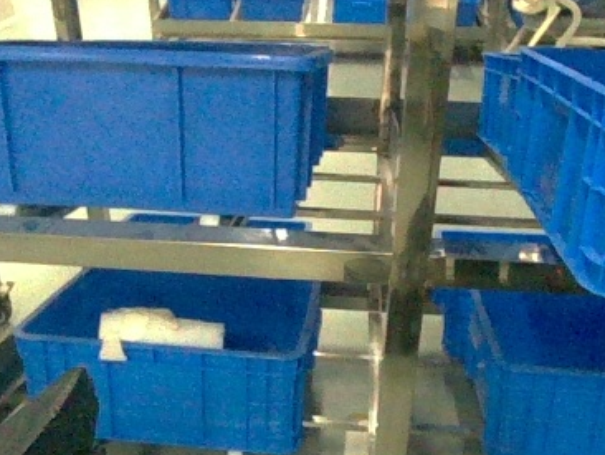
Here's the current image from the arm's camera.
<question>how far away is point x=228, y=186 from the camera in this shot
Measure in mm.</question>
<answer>Estimated at 725 millimeters.</answer>
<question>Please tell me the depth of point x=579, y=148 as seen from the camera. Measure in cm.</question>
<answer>It's roughly 61.3 centimeters from the lens.</answer>
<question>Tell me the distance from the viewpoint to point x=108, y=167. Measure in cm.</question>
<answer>Around 73.3 centimeters.</answer>
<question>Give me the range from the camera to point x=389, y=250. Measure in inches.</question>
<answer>26.9 inches or so.</answer>
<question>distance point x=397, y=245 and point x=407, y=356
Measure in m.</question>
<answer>Estimated: 0.146 meters.</answer>
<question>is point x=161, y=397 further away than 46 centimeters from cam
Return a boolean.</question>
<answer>true</answer>
